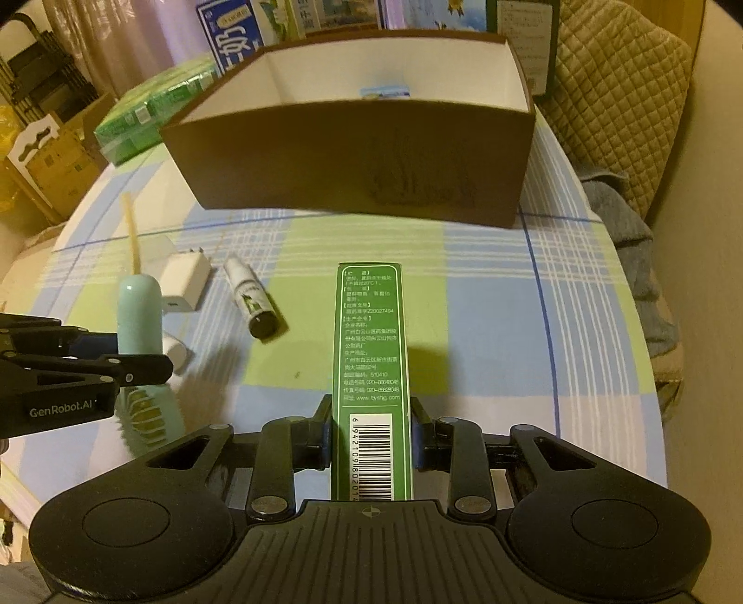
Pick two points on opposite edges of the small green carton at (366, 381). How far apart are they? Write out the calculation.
Real size ≈ 2.6 cm
Opposite edges: (333, 381), (407, 381)
Size in the image = 407 - 333 = 74 px
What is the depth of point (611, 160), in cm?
55.0
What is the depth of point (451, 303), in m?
0.254
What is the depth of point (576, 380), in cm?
20.8
